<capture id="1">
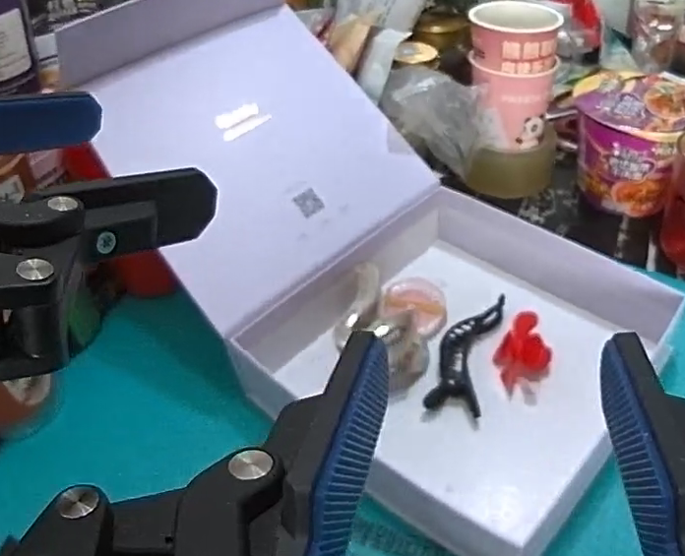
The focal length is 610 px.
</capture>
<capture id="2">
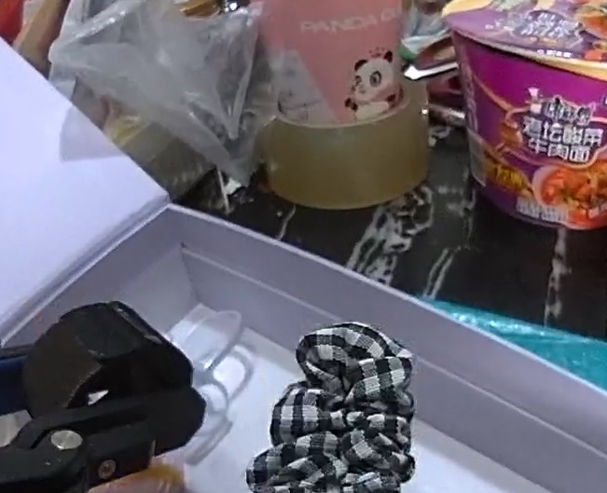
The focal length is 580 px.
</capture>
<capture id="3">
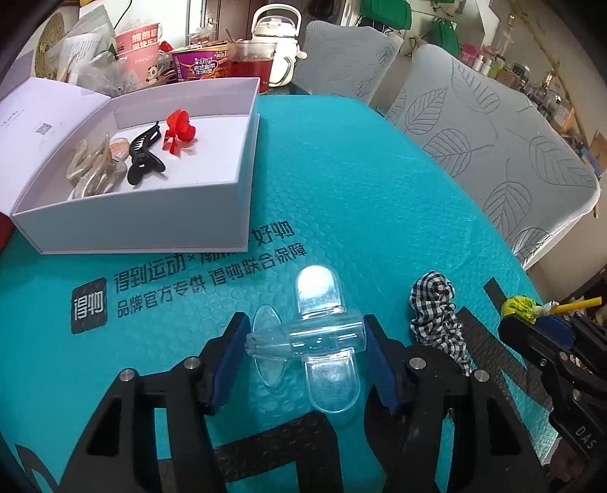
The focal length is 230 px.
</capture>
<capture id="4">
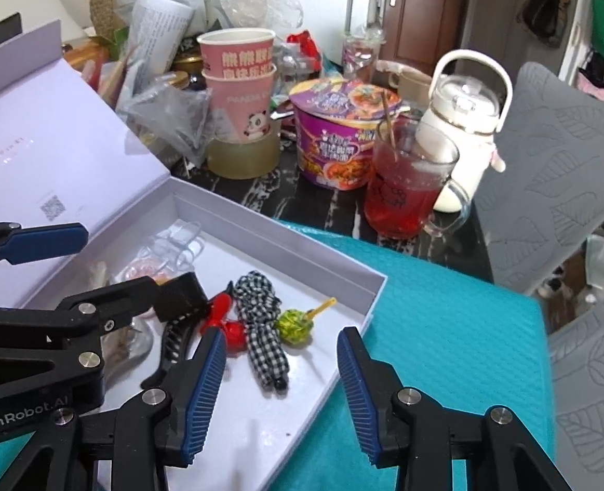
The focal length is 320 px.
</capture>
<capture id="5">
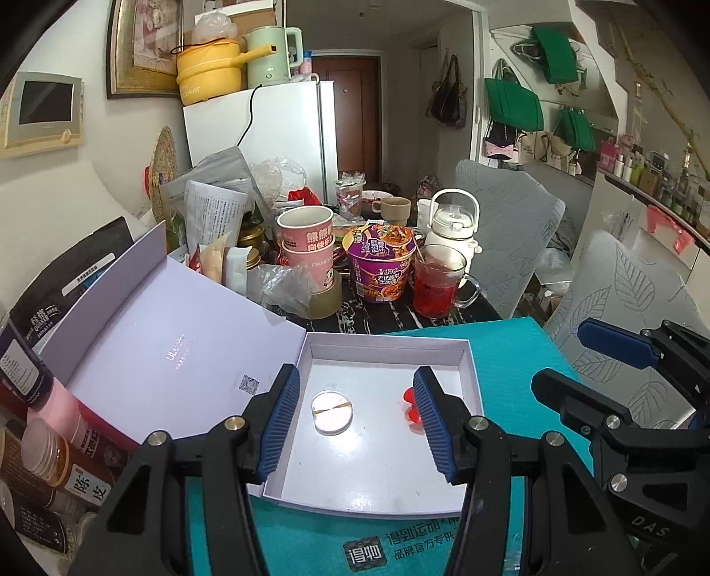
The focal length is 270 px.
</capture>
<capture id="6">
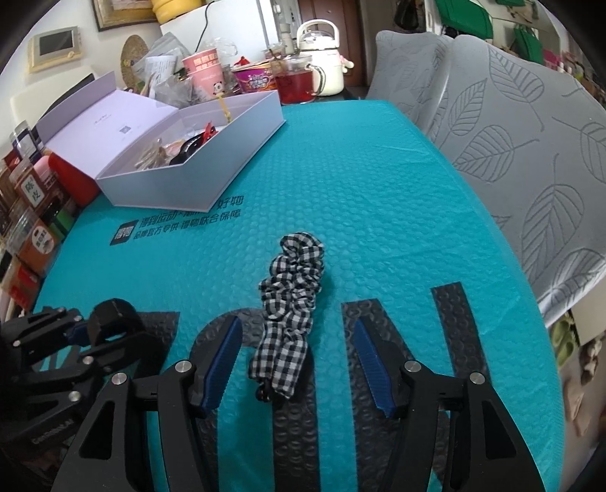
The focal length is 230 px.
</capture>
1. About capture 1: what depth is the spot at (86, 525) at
I'd say 0.08 m.
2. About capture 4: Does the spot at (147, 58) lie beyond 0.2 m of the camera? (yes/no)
yes
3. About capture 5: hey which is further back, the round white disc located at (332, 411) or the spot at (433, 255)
The farther one is the spot at (433, 255).
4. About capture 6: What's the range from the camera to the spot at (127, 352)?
0.11 m from the camera.
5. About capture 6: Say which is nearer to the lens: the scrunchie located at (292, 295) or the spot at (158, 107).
That's the scrunchie located at (292, 295).
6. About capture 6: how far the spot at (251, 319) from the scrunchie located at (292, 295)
Roughly 0.04 m.
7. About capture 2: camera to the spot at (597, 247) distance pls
The depth is 0.28 m.
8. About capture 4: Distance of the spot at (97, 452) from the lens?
0.06 m, roughly.
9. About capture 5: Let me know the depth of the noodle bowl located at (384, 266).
That's 0.45 m.
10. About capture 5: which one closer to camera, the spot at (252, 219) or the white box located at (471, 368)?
The white box located at (471, 368) is nearer the lens.
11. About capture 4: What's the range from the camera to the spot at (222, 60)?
Looks like 0.29 m.
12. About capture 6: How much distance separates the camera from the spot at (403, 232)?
About 0.17 m.
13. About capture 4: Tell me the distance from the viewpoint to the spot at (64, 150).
About 0.23 m from the camera.
